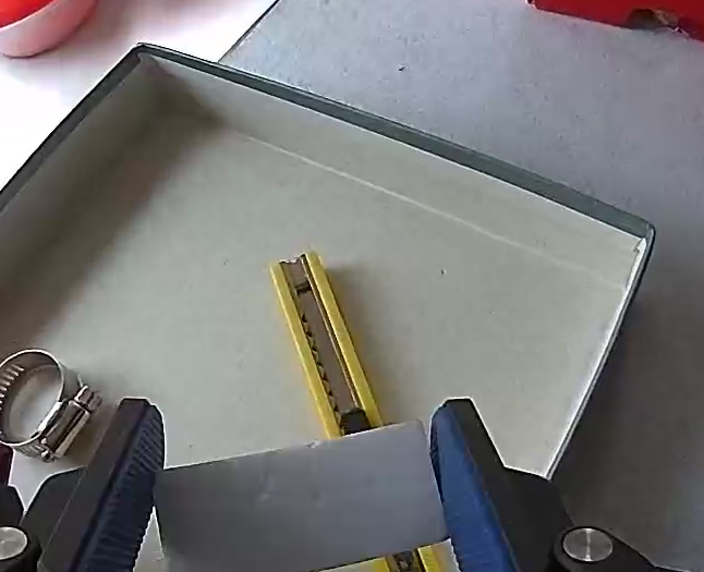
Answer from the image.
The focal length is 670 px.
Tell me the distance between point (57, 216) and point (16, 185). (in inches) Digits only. 1.0
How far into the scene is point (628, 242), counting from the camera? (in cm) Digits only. 18.7
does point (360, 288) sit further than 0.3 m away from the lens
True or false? false
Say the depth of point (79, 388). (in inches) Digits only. 8.3
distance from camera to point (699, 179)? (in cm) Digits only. 22.7
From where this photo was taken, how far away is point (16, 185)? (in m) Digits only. 0.228
